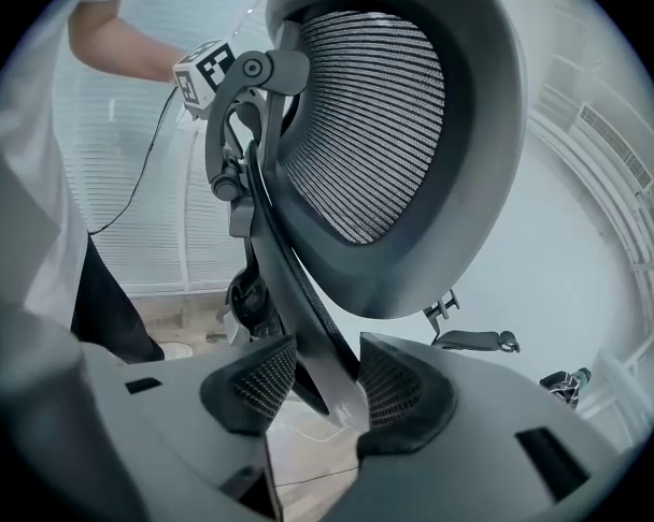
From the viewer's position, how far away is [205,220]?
1.907 feet

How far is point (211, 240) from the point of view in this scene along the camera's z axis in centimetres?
67.1

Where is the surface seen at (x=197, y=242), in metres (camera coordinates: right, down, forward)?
(-0.598, -0.082, 0.635)

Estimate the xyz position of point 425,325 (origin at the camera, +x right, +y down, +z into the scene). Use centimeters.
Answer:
(46.2, 31.1, 67.0)

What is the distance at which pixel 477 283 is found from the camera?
1.349 meters

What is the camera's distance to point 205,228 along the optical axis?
609 millimetres

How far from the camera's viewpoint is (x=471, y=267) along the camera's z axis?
1.409 meters

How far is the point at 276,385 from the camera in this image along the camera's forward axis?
9.1cm

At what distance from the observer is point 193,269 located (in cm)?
72.7

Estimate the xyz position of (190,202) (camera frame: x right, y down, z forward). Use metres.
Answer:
(-0.528, -0.221, 0.502)

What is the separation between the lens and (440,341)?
1.153 m

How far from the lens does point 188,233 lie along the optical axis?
0.582 metres
